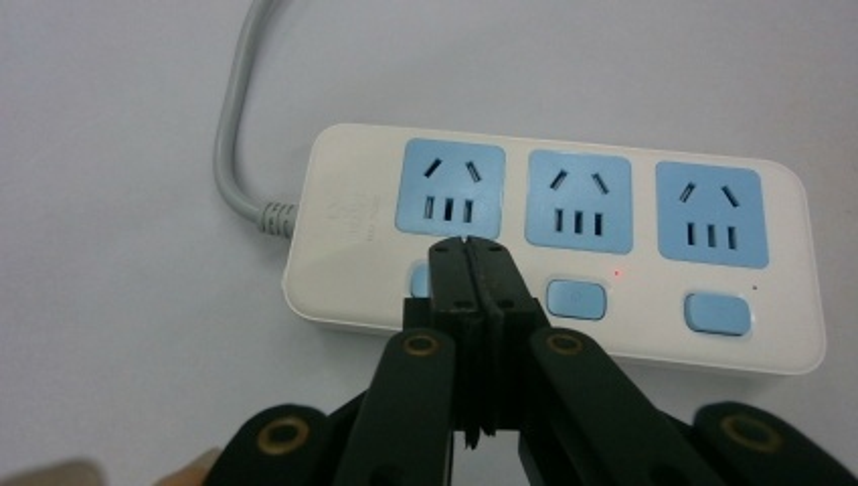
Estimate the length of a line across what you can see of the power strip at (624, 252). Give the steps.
True size ≈ 16.7 cm
Endpoints: (297, 222), (815, 271)
Size in the image = sqrt((815 - 297)^2 + (271 - 222)^2) = 520 px
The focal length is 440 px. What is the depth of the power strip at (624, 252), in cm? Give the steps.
Depth = focal length * true size / size in the image = 440 * 16.7 / 520 = 14.1 cm
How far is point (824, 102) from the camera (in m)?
0.19
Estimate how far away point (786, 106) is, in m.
0.19
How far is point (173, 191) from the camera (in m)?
0.18
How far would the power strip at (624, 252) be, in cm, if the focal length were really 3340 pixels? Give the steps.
Depth = focal length * true size / size in the image = 3340 * 16.7 / 520 = 107.3 cm
